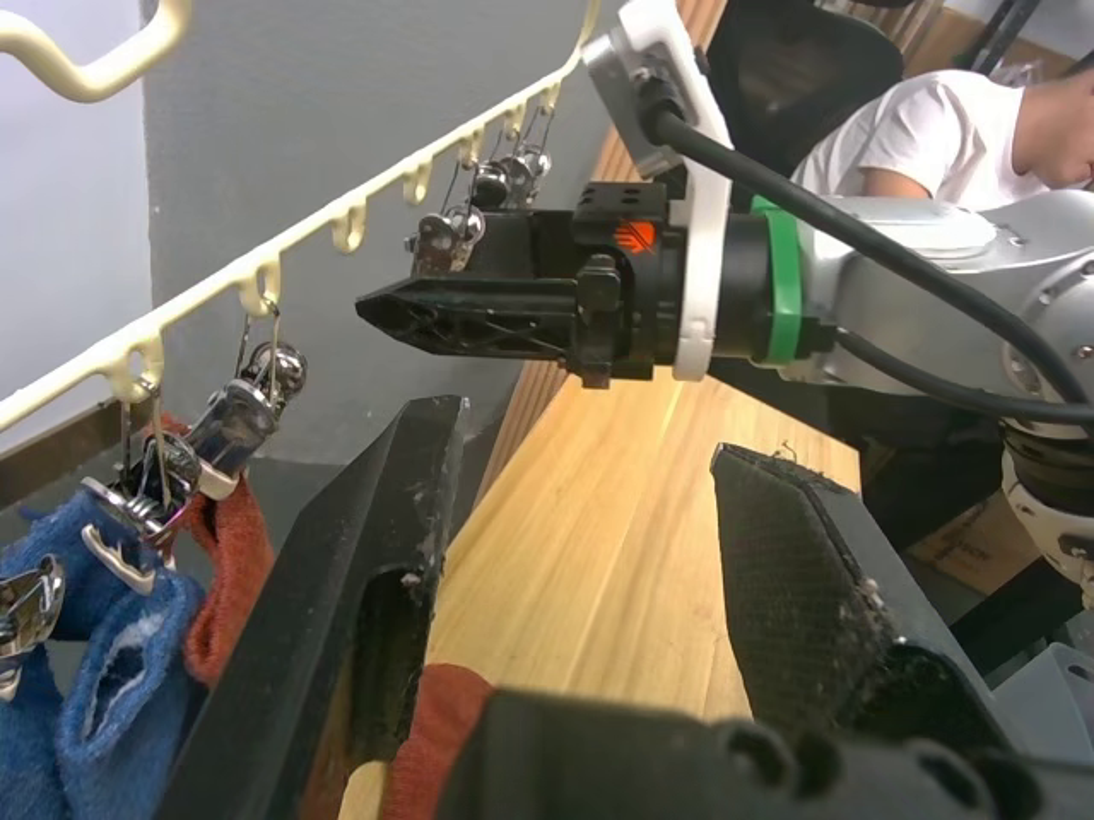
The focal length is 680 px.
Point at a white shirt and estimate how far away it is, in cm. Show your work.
Pixel: (941, 128)
Opposite edges: (918, 183), (930, 74)
Apparent span = sqrt((930 - 918)**2 + (183 - 74)**2) = 110 px
True span ~ 14.7 cm
Distance = focal length * true span / apparent span = 680 * 14.7 / 110 = 90.9 cm
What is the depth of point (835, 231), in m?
0.17
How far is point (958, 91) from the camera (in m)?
0.88
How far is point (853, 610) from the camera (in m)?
0.07
